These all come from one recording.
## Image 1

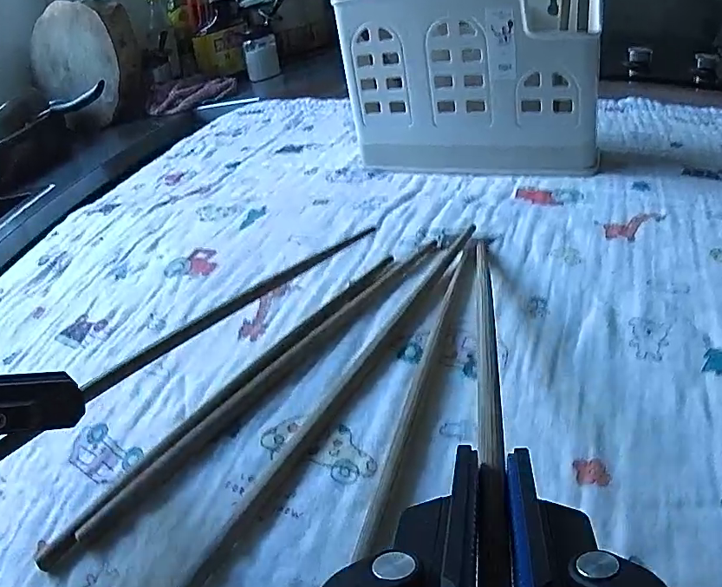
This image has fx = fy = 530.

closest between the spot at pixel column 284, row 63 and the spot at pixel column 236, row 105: the spot at pixel column 236, row 105
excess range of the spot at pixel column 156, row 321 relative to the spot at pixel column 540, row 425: 11.8 centimeters
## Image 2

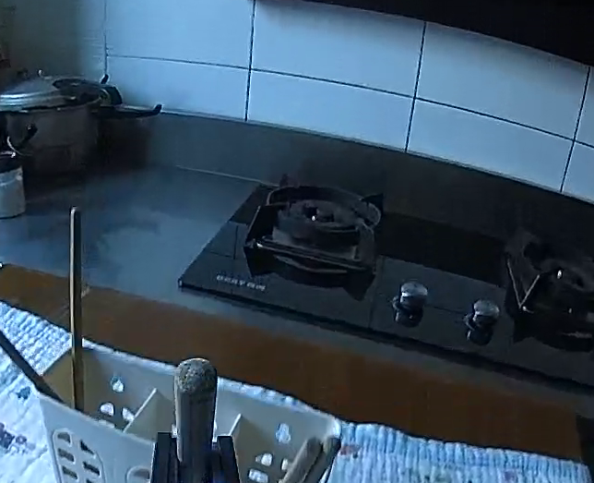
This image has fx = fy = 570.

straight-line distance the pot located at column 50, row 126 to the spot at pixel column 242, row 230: 43.9 centimeters
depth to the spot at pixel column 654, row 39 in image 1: 89.8 centimeters
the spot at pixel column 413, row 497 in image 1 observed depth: 17.2 centimeters
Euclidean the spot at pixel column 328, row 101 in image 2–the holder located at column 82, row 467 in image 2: 89.9 centimeters
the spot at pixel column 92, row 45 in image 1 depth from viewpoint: 84.6 centimeters
